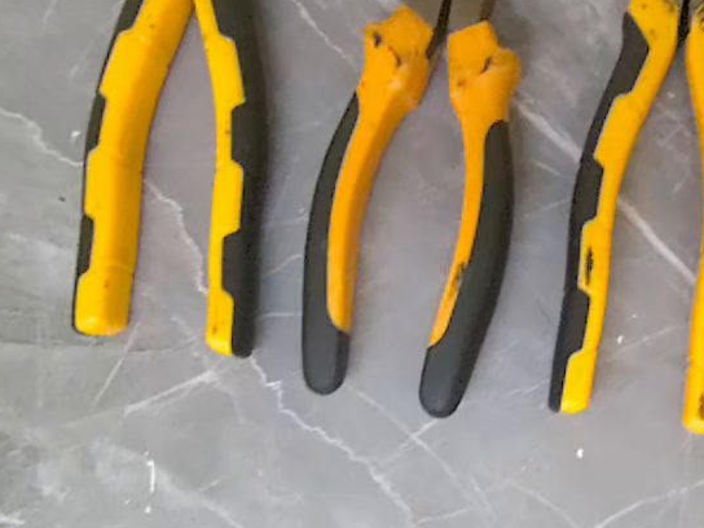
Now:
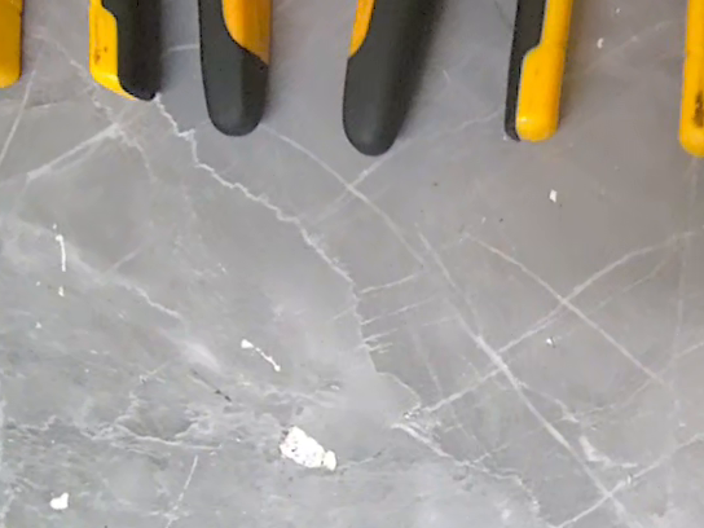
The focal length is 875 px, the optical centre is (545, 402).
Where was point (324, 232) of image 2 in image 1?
[389, 470]
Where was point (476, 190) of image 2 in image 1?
[519, 445]
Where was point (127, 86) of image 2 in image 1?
[235, 350]
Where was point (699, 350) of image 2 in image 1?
out of view
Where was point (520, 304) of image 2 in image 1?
out of view
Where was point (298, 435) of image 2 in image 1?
out of view
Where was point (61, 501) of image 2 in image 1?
out of view
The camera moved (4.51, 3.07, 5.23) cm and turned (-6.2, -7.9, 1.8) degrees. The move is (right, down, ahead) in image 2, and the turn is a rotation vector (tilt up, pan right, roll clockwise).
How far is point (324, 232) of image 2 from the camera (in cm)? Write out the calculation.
Same point in image 1: (389, 470)
Lens distortion: small, but non-square pixels can throw off triangulation
Depth ~ 21.8 cm
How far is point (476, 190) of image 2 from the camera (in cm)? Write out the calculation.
Same point in image 1: (519, 445)
Lens distortion: small, but non-square pixels can throw off triangulation
Depth ~ 21.1 cm
